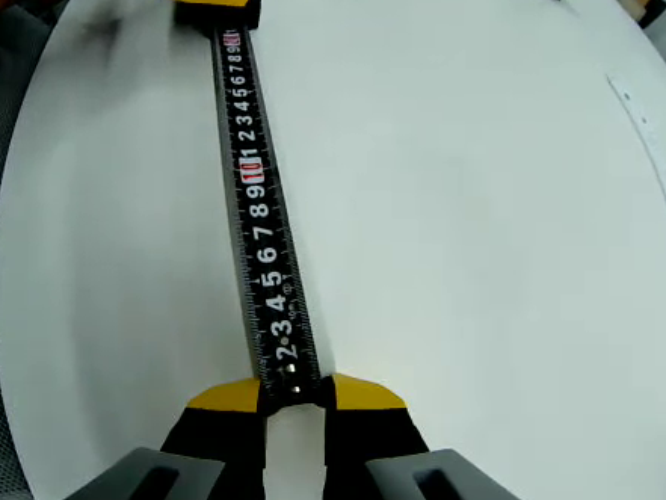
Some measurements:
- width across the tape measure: 0.02 m.
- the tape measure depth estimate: 0.12 m.
